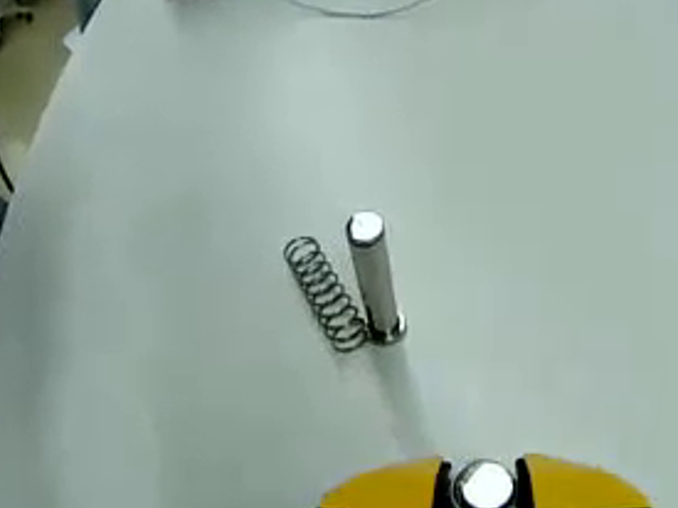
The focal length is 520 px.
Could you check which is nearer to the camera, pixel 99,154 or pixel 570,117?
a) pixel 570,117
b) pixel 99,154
a)
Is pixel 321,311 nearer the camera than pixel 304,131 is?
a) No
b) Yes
b)
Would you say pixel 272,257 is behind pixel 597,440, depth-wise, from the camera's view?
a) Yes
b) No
a)
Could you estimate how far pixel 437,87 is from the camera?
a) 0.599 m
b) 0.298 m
b)
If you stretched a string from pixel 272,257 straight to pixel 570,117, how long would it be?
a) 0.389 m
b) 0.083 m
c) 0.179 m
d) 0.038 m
c)
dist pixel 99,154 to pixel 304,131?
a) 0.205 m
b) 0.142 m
b)
